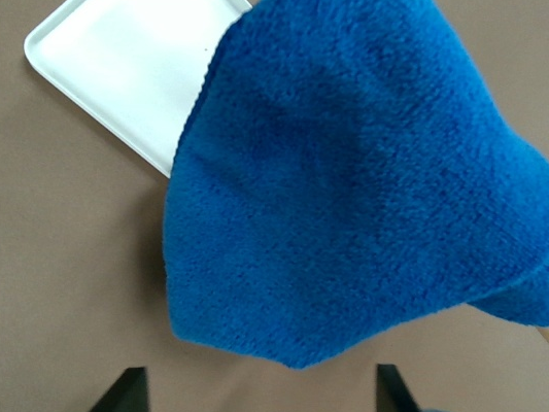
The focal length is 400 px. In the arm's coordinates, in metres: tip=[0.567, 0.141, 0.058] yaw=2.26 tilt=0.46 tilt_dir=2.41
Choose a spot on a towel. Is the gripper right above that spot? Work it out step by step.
Towel: at (354, 194)
Where the gripper would land: (217, 332)
Offset right in the image ≈ 0.009 m
Offset up in the image ≈ 0.070 m
Image right, in the arm's axes = (cos(yaw), sin(yaw)) = (cos(2.26), sin(2.26)) = (-0.636, 0.772)
Image up, in the arm's axes = (-sin(yaw), cos(yaw)) = (-0.772, -0.636)
Move = offset right × image right + offset up × image up = 0.009 × (-0.636, 0.772) + 0.070 × (-0.772, -0.636) = (-0.060, -0.038) m
Goal = tip + move = (0.567, 0.141) + (-0.060, -0.038) = (0.507, 0.103) m
Distance to move = √((-0.060)² + (-0.038)²) = 0.071 m
Lined up (within 0.02 m)? 0.071 ≥ 0.02, so no
